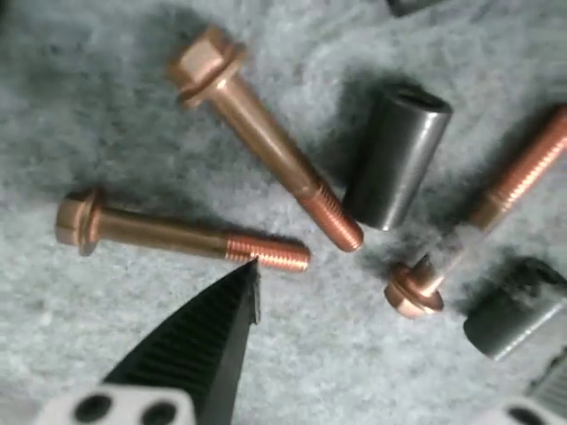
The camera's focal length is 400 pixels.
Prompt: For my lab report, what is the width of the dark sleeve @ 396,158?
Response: Just about 1.6 centimeters.

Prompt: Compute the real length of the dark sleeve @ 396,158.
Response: Roughly 3.6 centimeters.

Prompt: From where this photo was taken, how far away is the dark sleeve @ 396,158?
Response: Estimated at 9.6 centimeters.

